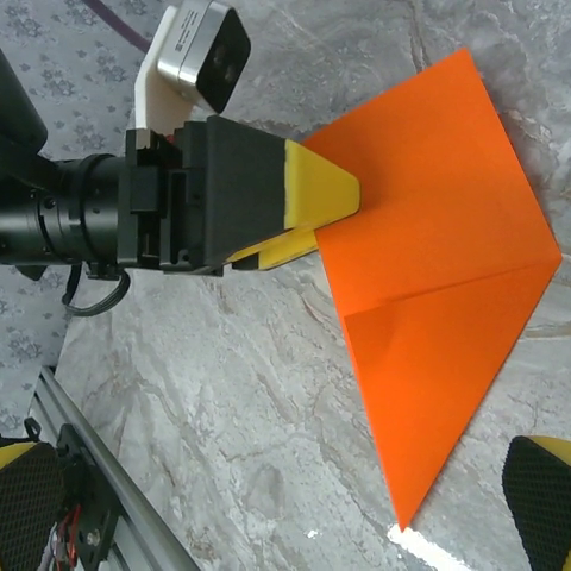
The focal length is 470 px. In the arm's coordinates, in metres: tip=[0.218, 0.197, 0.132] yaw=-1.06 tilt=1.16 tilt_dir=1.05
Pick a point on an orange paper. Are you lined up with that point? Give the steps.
Orange paper: pixel (440, 268)
Where the gripper would land if it went straight down: (543, 477)
Offset right in the picture ≈ -0.011 m
Offset up in the picture ≈ 0.082 m
Picture right, in the arm's axes = (cos(yaw), sin(yaw)) = (cos(-1.06), sin(-1.06)) = (0.489, -0.872)
Picture up, in the arm's axes = (-sin(yaw), cos(yaw)) = (0.872, 0.489)
Move = offset right · picture right + offset up · picture up = -0.011 · (0.489, -0.872) + 0.082 · (0.872, 0.489) = (0.066, 0.050) m
Target = tip + move = (0.218, 0.197) + (0.066, 0.050) = (0.284, 0.247) m
Distance to move = √(0.066² + 0.050²) = 0.083 m
Lined up (within 0.02 m)? 0.083 ≥ 0.02, so no
